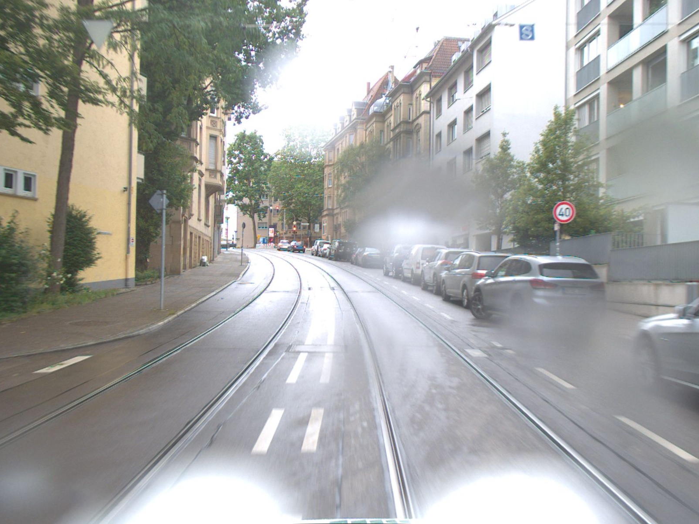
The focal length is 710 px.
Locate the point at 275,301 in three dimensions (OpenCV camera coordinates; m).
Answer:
(-2.29, 1.18, 21.75)

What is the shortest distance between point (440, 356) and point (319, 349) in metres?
2.02

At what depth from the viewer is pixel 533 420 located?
22.0 feet

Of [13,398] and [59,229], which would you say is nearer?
[13,398]

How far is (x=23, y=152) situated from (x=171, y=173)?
535 inches

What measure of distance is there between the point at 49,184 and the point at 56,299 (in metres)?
4.87

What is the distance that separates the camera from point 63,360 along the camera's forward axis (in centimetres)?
1081

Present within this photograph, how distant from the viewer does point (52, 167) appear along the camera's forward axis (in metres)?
21.8

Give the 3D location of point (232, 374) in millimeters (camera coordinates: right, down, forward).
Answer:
(-1508, 1383, 9125)

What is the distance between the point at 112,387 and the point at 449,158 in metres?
49.6

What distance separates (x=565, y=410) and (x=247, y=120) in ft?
98.8

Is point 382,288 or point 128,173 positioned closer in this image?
point 128,173

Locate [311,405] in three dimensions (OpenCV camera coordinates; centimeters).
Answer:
(-40, 141, 729)

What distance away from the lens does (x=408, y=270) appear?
113 ft

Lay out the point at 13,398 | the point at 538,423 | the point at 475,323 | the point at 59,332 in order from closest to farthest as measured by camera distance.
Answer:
the point at 538,423 → the point at 13,398 → the point at 59,332 → the point at 475,323

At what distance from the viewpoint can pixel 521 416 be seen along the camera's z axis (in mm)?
6857

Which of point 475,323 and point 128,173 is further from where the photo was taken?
point 128,173

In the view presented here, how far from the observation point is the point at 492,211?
34876 mm

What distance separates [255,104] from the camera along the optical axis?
35883 millimetres

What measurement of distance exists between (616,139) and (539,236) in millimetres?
5623

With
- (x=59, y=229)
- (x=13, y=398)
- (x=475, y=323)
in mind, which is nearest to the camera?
(x=13, y=398)

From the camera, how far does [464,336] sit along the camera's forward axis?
13437 millimetres

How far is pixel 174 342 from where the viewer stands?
12335mm
